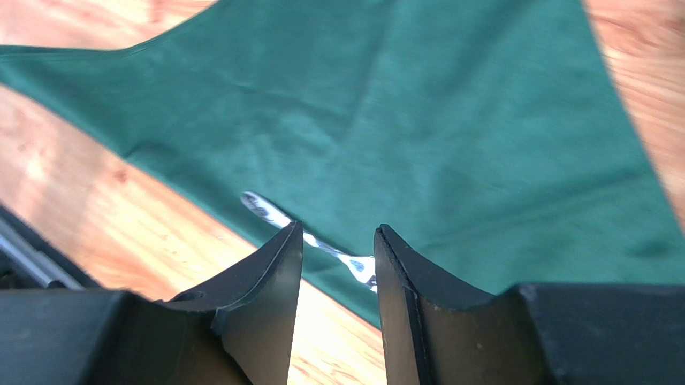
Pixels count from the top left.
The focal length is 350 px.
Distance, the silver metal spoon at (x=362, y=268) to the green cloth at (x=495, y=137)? About 12.8 cm.
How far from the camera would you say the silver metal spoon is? About 25.3 cm.
